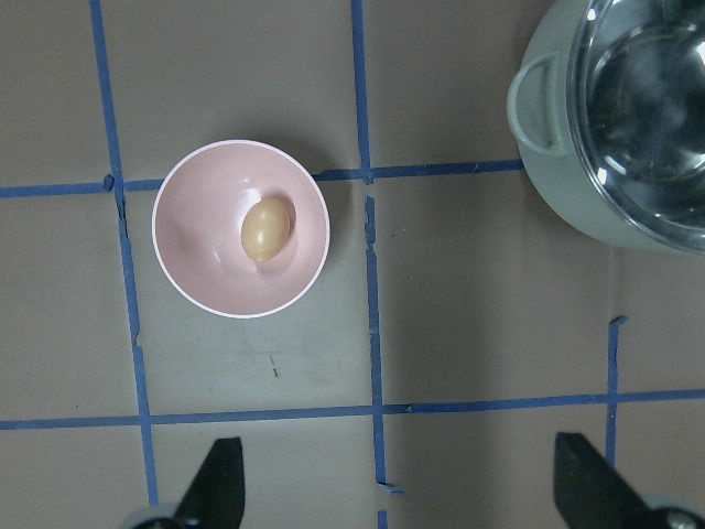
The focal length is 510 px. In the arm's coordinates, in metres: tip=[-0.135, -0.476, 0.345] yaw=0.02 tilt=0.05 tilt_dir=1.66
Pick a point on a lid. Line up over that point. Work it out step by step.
Lid: at (637, 55)
Going straight down, the gripper lands at: (372, 301)
Gap right in the picture ≈ 0.225 m
Gap up in the picture ≈ 0.213 m
Picture right, in the arm's axes = (cos(yaw), sin(yaw)) = (cos(0.02), sin(0.02)) = (1.000, 0.020)
Picture up, in the arm's axes = (-sin(yaw), cos(yaw)) = (-0.020, 1.000)
Move = gap right * picture right + gap up * picture up = 0.225 * (1.000, 0.020) + 0.213 * (-0.020, 1.000) = (0.221, 0.217) m
New position = tip + move = (-0.135, -0.476) + (0.221, 0.217) = (0.086, -0.259) m
Length of the move = sqrt(0.221^2 + 0.217^2) = 0.310 m
Lined up to begin with (within 0.02 m)? 0.310 >= 0.02, so no
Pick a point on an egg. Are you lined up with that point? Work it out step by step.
Egg: at (268, 223)
Going straight down, the gripper lands at: (372, 301)
Gap right in the picture ≈ -0.092 m
Gap up in the picture ≈ 0.079 m
Picture right, in the arm's axes = (cos(yaw), sin(yaw)) = (cos(0.02), sin(0.02)) = (1.000, 0.020)
Picture up, in the arm's axes = (-sin(yaw), cos(yaw)) = (-0.020, 1.000)
Move = gap right * picture right + gap up * picture up = -0.092 * (1.000, 0.020) + 0.079 * (-0.020, 1.000) = (-0.094, 0.077) m
New position = tip + move = (-0.135, -0.476) + (-0.094, 0.077) = (-0.229, -0.399) m
Length of the move = sqrt((-0.094)^2 + 0.077^2) = 0.122 m
Lined up (within 0.02 m)? 0.122 >= 0.02, so no
